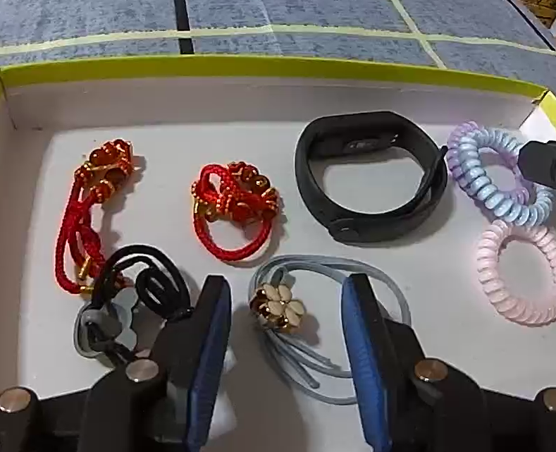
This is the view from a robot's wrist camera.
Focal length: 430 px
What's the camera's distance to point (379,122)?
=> Depth: 17.5cm.
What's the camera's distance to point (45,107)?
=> Depth: 15.6cm.
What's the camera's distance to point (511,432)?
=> Depth: 6.8cm.
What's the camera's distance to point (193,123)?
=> Depth: 17.8cm.
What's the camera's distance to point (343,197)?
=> Depth: 17.2cm.
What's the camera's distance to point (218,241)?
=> Depth: 15.2cm.
